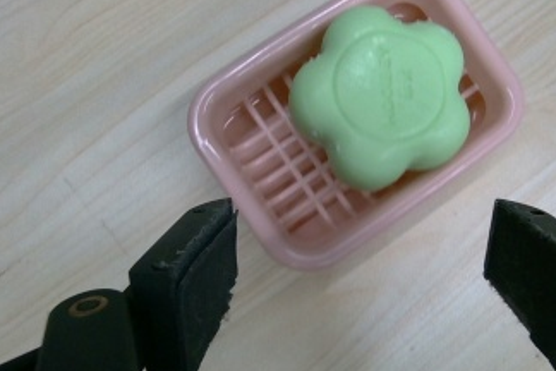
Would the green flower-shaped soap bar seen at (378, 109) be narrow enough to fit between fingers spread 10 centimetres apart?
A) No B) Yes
B) Yes
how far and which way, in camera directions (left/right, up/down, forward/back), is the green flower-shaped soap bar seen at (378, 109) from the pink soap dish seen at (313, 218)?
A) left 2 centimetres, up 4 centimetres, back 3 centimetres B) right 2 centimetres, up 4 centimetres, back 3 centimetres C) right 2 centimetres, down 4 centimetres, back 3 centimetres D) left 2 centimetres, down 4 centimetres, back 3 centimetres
B) right 2 centimetres, up 4 centimetres, back 3 centimetres
